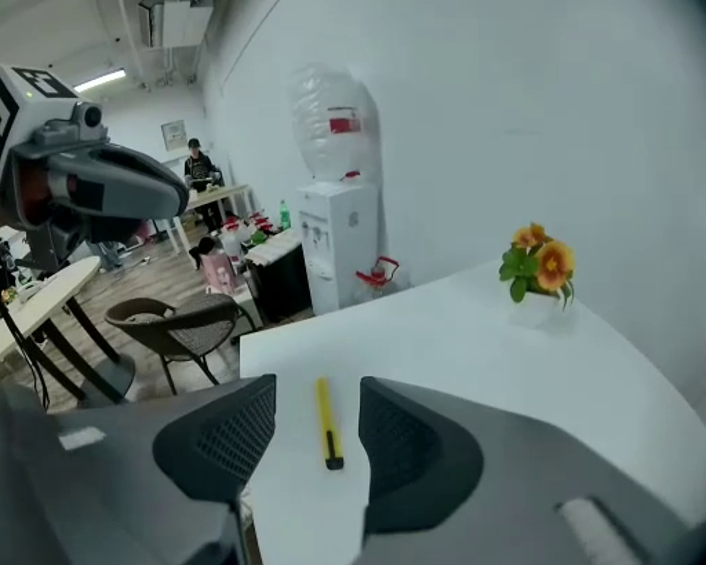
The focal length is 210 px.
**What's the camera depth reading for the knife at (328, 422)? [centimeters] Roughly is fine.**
It's roughly 19 centimetres from the lens.

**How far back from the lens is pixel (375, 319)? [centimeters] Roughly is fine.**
It's roughly 32 centimetres from the lens.

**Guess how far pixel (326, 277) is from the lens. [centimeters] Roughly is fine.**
That's 100 centimetres.

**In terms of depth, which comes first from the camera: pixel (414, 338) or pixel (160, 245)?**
Pixel (414, 338) is the nearer one.

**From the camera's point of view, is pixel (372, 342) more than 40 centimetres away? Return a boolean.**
False

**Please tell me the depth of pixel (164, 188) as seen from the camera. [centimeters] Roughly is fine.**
I'd estimate 10 centimetres.

